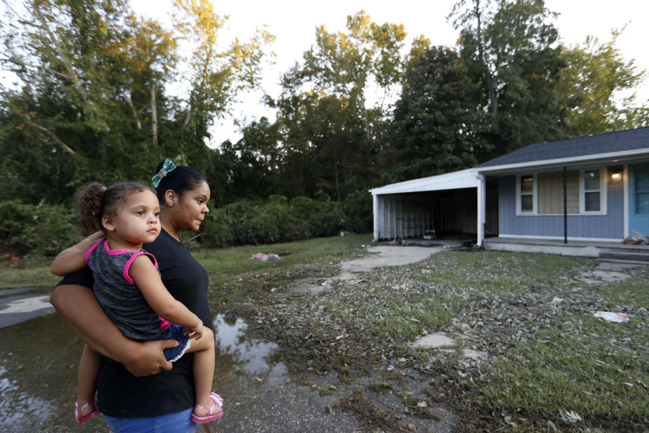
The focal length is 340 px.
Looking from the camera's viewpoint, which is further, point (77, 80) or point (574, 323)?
point (77, 80)

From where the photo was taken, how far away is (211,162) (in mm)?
21891

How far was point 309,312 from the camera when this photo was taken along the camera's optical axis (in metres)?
5.11

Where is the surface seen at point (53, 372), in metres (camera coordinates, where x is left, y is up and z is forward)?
(2.77, -1.59, 3.48)

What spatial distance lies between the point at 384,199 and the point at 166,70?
14255 millimetres

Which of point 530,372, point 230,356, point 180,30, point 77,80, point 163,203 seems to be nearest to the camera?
point 163,203

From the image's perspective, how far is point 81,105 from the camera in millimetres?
15055

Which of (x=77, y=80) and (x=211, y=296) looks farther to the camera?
(x=77, y=80)

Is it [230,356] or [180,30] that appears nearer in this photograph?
[230,356]

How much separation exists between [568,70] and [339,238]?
24999mm

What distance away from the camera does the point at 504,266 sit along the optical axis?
8.09 metres

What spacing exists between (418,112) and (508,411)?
63.0ft

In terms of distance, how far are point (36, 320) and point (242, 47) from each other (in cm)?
2040

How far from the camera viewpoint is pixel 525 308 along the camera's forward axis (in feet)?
16.1

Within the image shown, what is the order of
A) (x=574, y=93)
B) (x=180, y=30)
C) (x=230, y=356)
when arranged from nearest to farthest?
(x=230, y=356) < (x=180, y=30) < (x=574, y=93)

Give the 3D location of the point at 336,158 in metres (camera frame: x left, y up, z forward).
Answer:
(-0.99, 4.82, 28.41)

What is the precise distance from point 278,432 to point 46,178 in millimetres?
19791

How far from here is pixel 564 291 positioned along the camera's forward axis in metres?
5.74

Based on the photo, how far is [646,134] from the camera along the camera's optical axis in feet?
31.8

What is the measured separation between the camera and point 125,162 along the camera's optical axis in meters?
17.3

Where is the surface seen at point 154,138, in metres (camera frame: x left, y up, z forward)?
(9.40, 4.32, 18.84)

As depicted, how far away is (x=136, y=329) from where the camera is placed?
45.3 inches

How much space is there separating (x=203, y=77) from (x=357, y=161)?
13214 mm
